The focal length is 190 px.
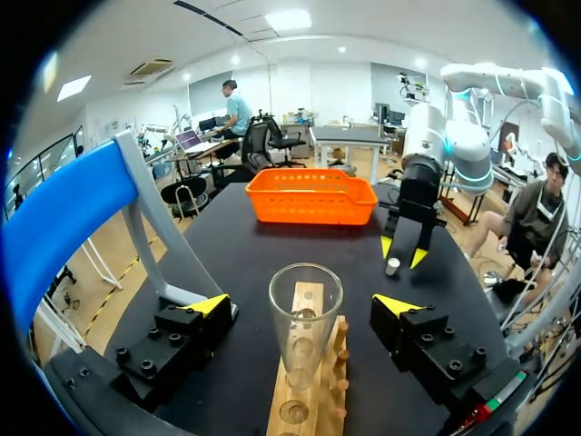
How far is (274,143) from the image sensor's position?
2688mm

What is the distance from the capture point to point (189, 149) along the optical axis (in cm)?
168.9

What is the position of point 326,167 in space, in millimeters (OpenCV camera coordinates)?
(249, -553, 1729)

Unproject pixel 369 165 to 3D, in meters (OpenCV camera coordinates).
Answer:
(1.282, -1.130, 3.278)

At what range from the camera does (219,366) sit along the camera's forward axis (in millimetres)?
186

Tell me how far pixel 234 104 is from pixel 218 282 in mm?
2403

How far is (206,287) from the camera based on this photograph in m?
0.216

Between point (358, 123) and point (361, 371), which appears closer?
point (361, 371)

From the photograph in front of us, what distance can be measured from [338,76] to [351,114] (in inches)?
43.45

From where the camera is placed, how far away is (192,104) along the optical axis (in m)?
4.451

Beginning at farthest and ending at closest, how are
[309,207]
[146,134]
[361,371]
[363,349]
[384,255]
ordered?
[146,134], [309,207], [384,255], [363,349], [361,371]

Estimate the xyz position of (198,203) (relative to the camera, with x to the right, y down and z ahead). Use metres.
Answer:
(-0.715, -0.169, 1.222)

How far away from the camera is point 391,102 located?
12.721 feet

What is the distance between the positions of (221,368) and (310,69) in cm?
536.7

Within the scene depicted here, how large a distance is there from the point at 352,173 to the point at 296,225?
1.860 m

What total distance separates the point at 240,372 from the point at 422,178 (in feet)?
1.207

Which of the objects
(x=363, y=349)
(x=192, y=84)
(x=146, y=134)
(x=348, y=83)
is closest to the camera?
(x=363, y=349)

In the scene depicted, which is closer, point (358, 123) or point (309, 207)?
point (309, 207)

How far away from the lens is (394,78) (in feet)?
11.360

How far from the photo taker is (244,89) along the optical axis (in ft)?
13.768

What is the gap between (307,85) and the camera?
3844 millimetres

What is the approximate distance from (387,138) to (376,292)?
4083mm

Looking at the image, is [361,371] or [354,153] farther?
[354,153]
